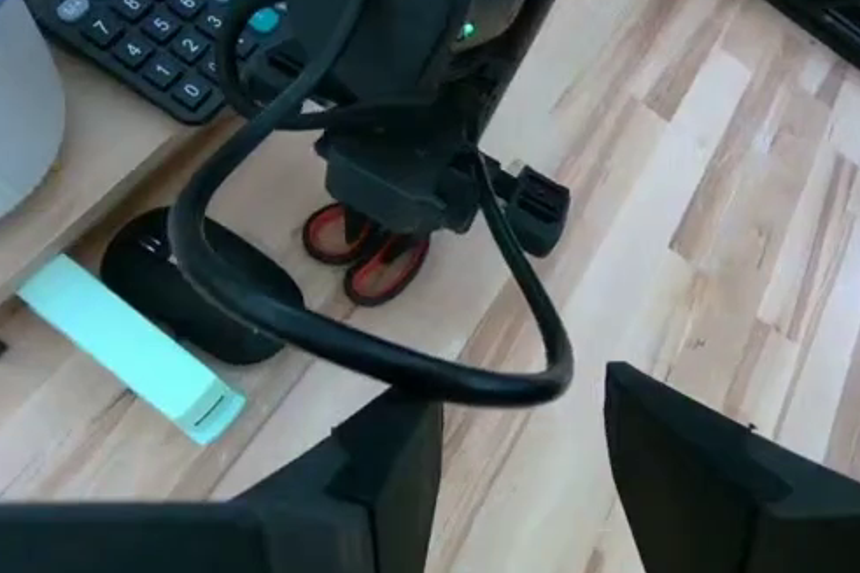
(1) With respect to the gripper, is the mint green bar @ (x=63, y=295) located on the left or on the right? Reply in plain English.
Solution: Relative to my fingers, the mint green bar @ (x=63, y=295) is on my left.
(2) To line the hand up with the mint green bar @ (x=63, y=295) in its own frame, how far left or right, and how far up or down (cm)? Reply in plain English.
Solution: To line the gripper up with the mint green bar @ (x=63, y=295) in its own frame, it should move 22.5 cm to the left and 4.4 cm down.
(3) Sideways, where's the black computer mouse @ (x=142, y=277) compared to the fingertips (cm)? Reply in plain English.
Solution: The left/right displacement of the black computer mouse @ (x=142, y=277) relative to the tool tip is 20.1 cm to the left.
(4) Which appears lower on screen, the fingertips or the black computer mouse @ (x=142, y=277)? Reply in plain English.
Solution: The fingertips are lower in the photo.
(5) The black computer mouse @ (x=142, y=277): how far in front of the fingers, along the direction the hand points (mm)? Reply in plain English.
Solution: The forward offset of the black computer mouse @ (x=142, y=277) from the gripper's fingertips along the tool axis is 209 mm.
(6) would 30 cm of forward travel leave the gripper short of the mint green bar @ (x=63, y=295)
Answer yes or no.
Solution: no
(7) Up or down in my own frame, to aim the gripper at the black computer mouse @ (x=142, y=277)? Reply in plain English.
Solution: In the gripper's frame, the vertical direction toward the black computer mouse @ (x=142, y=277) is down.
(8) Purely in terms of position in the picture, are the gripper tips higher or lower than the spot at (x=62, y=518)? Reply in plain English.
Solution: In the picture, the gripper tips appear higher than the spot at (x=62, y=518).
